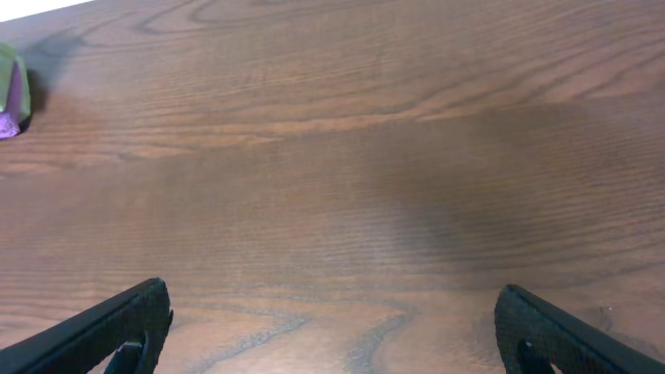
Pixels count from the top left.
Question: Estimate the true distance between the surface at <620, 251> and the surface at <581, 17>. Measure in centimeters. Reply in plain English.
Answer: About 25 cm.

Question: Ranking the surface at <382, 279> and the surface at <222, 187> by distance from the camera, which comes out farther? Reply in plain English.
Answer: The surface at <222, 187> is more distant.

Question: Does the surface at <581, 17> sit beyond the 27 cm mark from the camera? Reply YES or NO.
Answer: YES

